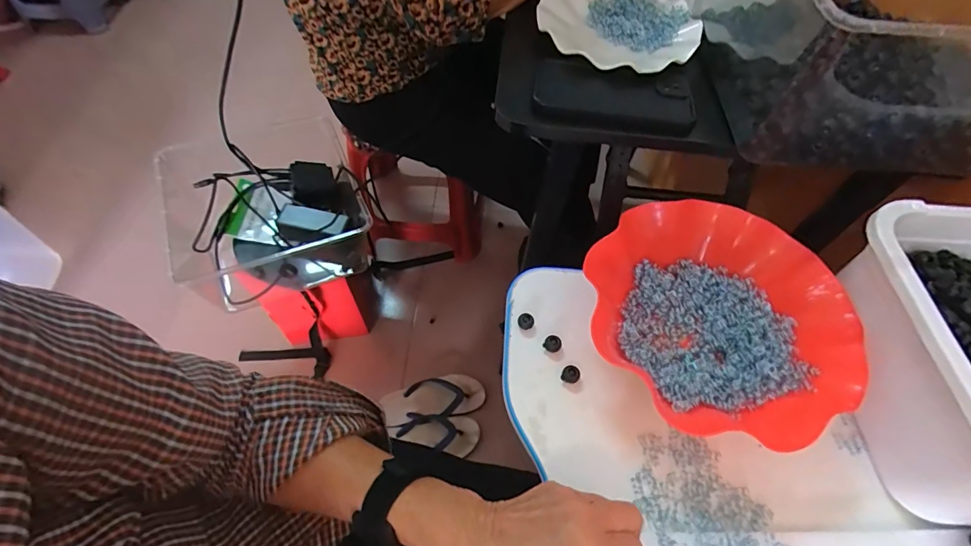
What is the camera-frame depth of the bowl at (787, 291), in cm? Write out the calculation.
Edge pixels: (590, 331), (864, 331)
True size across the view ~ 25.0 cm
Size in pixels = 864 - 590 = 274 px
Focal length ~ 440 px
Distance from the camera = focal length * true size / size in pixels = 440 * 25.0 / 274 = 40.1 cm
